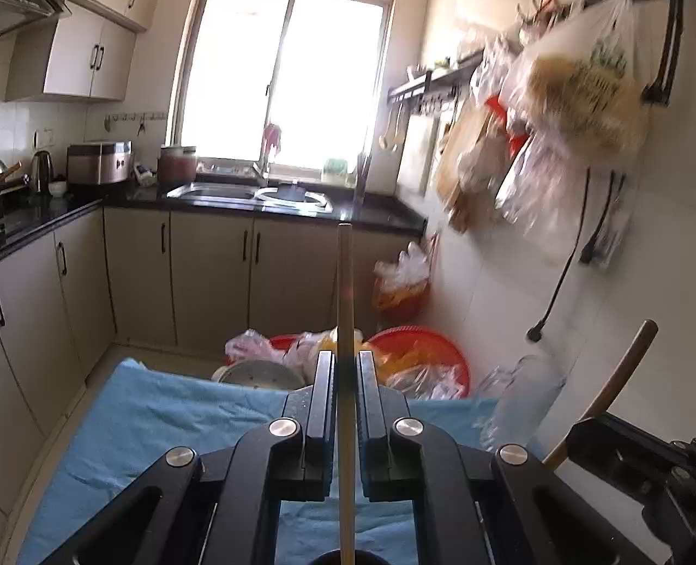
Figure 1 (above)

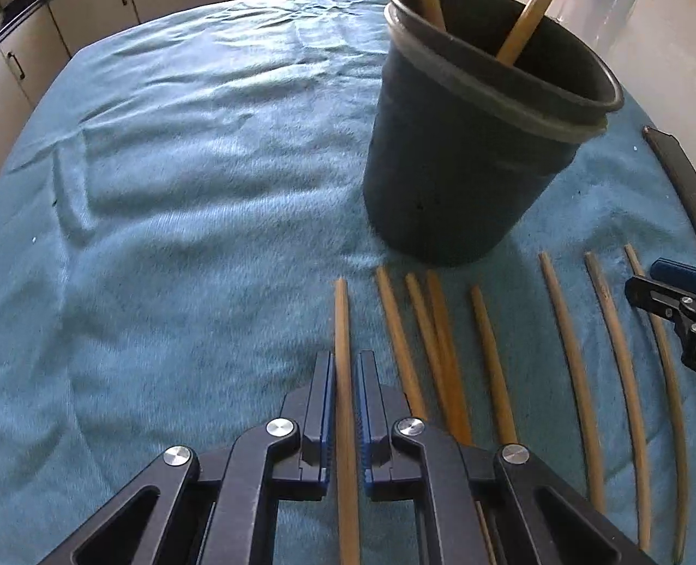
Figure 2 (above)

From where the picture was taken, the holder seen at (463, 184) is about 0.3 ft away.
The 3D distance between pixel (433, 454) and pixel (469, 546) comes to 0.1 ft.
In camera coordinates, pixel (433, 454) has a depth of 0.2 ft.
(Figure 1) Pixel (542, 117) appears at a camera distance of 1.4 ft.
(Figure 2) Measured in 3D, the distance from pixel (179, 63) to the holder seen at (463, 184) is 0.8 ft.
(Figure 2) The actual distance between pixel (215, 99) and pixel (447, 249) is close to 0.6 ft.
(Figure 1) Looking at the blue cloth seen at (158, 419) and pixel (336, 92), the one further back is pixel (336, 92).
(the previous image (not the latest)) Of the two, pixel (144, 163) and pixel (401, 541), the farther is pixel (144, 163).
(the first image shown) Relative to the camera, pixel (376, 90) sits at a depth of 5.3 ft.
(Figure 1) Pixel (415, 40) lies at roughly 4.9 ft from the camera.
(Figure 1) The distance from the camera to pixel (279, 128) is 4.9 ft.
